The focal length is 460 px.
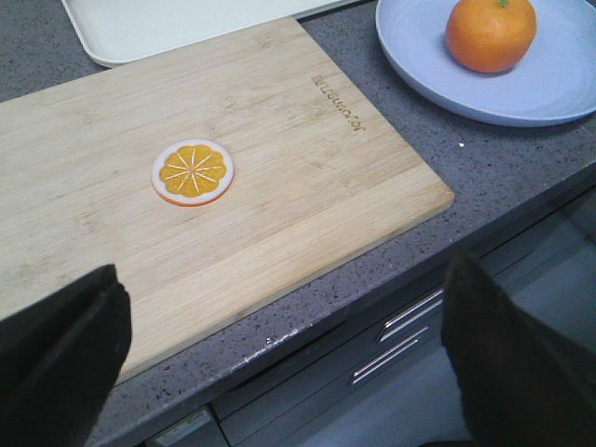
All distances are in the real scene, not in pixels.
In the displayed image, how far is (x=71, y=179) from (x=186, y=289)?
0.391ft

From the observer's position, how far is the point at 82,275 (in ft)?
0.920

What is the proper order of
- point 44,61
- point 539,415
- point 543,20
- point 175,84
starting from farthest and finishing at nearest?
point 543,20 > point 44,61 > point 175,84 > point 539,415

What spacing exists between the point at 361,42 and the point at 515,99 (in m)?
0.149

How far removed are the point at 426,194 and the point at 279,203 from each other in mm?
106

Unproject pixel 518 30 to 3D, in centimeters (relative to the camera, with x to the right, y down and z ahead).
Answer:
(17.9, -14.1, 37.6)

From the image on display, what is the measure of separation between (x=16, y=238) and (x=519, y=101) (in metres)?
0.403

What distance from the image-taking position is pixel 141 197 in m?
0.314

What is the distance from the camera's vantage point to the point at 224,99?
372 mm

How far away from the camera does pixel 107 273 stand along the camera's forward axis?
0.098 metres

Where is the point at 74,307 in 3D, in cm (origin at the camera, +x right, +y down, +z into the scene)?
(-4.1, 1.9, 8.4)

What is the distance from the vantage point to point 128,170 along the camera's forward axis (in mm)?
326

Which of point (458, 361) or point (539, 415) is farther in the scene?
point (458, 361)

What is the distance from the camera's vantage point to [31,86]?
15.21 inches

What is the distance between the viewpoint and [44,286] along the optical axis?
0.276 meters

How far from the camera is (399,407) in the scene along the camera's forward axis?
1031mm

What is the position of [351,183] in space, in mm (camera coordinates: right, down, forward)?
(38, -14, 331)

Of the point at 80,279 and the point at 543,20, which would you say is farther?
the point at 543,20

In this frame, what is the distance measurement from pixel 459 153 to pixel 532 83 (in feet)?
0.392

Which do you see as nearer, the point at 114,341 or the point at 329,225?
the point at 114,341

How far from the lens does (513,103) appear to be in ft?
1.312

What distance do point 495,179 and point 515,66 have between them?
14.3 centimetres

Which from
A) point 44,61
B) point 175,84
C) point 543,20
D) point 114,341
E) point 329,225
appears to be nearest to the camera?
point 114,341
